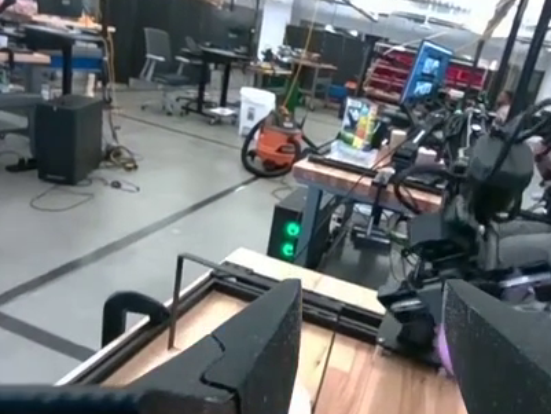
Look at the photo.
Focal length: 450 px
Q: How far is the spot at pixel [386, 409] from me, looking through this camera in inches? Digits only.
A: 23.2
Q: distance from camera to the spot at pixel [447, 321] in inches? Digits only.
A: 3.7
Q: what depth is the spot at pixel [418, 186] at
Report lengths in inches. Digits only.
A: 71.5
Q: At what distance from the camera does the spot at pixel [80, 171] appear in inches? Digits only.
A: 146.3
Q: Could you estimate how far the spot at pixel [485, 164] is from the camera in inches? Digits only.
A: 16.4
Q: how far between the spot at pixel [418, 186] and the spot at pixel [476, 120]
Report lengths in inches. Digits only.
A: 47.3
